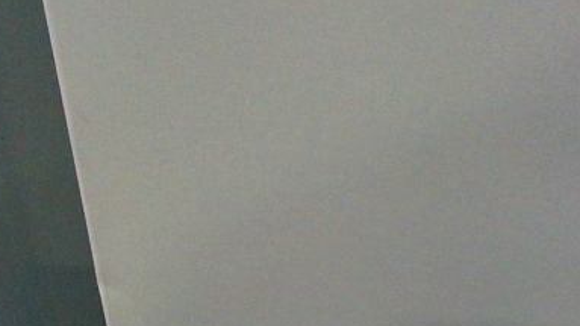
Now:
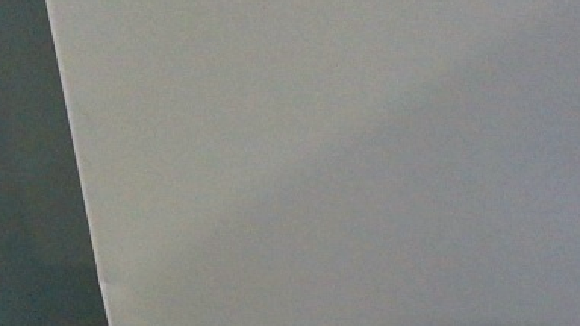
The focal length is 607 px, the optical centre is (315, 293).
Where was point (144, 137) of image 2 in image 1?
[143, 140]
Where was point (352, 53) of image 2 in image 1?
[351, 57]
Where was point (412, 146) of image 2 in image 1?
[412, 149]
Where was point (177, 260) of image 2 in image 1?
[177, 262]
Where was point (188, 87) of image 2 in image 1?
[187, 90]
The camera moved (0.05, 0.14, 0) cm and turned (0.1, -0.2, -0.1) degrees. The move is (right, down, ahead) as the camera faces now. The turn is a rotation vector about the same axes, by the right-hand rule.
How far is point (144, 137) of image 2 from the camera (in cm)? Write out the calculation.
Match in image 1: (143, 140)
Lens distortion: small
With the camera's turn undone = (143, 140) rotated by (-0.1, 0.2, 0.1) degrees = (146, 141)
Disparity in y = 141 - 137 = 4 px, too small to triangulate
Estimated depth ≈ 17.6 cm
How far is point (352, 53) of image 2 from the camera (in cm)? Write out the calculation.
Match in image 1: (351, 57)
Lens distortion: small
With the camera's turn undone = (351, 57) rotated by (-0.1, 0.2, 0.1) degrees = (354, 58)
Disparity in y = 58 - 53 = 5 px, too small to triangulate
Estimated depth ≈ 15.8 cm
